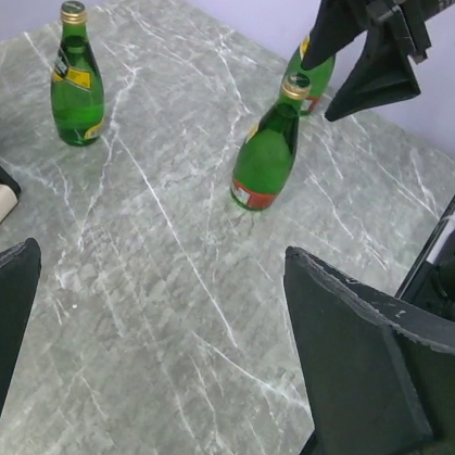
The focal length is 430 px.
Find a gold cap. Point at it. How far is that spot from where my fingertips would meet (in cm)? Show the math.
Where the fingertips would meet: at (160, 254), depth ≈ 14.9 cm
Gold cap: at (295, 84), depth ≈ 42.6 cm
Ahead = object depth - fingertip depth = 42.6 - 14.9 = 27.7 cm
Right of the fingertips ≈ 12.5 cm
Down from the fingertips ≈ -13.8 cm
Total distance = √(ahead² + right² + down²) = √(27.7² + 12.5² + (-13.8)²) = 33.4 cm
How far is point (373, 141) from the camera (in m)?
0.68
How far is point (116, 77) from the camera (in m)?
0.69
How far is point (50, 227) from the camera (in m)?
0.50
